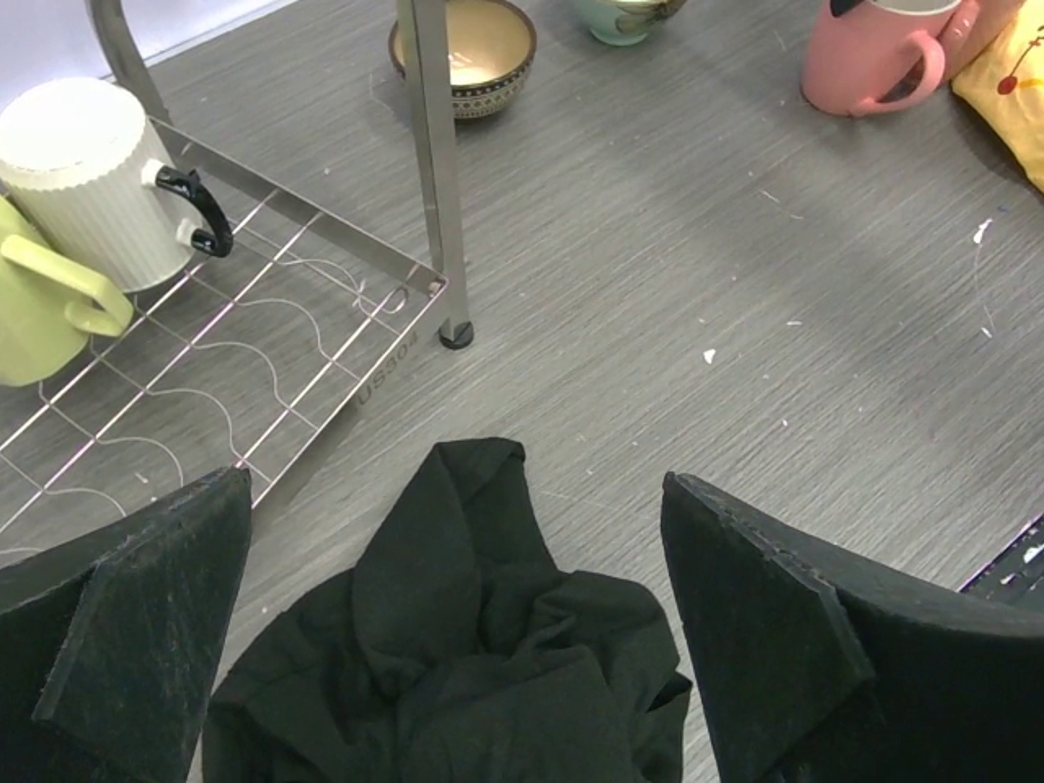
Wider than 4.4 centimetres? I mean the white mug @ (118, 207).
yep
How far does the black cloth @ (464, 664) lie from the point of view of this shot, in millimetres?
298 millimetres, roughly.
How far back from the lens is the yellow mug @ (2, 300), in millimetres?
Looks like 366 millimetres.
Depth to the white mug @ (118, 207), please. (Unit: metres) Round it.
Roughly 0.39 metres from the viewpoint.
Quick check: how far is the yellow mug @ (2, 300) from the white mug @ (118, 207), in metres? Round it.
approx 0.08 metres
